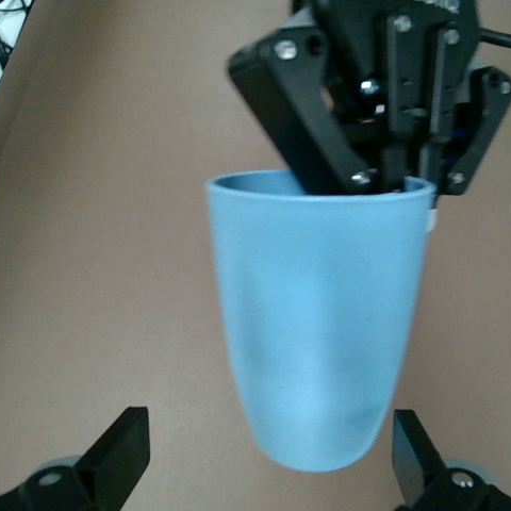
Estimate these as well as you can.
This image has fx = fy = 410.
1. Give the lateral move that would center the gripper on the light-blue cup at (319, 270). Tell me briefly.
I'd say 18 mm to the right.
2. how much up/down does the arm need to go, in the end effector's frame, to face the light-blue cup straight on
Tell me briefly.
Looks like 60 mm up.
